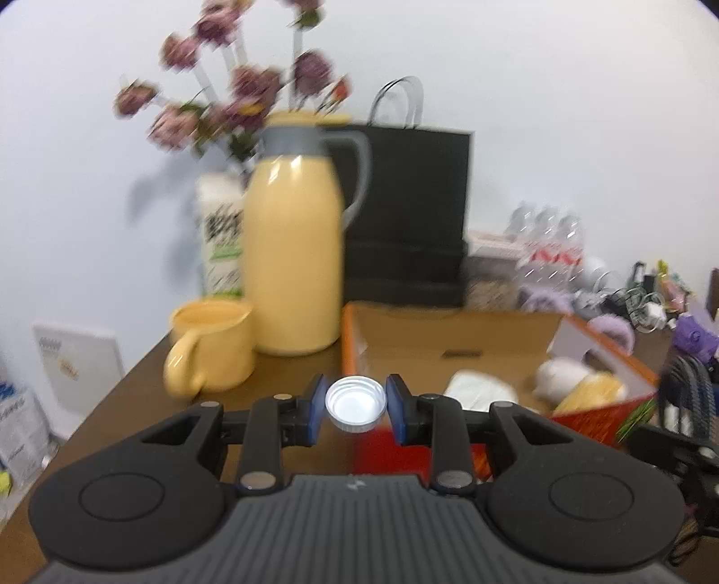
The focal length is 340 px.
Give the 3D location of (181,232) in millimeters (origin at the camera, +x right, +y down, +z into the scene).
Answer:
(-384, -149, 652)

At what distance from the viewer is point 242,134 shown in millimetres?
488

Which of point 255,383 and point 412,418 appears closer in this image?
point 412,418

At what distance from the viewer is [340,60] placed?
1.768 feet

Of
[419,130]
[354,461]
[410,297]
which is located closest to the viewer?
[354,461]

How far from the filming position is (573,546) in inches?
1.35

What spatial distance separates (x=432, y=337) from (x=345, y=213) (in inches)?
7.87

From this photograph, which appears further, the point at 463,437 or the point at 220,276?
the point at 220,276

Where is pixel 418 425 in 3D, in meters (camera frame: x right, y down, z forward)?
(0.019, 0.040, 0.100)

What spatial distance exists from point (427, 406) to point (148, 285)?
0.788 metres

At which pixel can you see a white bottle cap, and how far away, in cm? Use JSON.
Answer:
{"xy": [355, 403], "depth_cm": 13.0}

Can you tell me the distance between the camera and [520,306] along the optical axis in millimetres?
578

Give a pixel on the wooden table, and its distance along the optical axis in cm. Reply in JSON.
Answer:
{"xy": [134, 395], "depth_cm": 31.4}

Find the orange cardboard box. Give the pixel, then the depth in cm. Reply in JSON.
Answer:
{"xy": [449, 354], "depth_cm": 45.6}

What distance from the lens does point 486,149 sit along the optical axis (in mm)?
599

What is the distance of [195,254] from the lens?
0.668m

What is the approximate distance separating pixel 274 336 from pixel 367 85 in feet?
1.638

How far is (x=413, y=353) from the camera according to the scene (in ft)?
1.471

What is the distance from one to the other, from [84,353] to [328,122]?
36.82 inches

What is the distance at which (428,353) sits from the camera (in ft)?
1.480
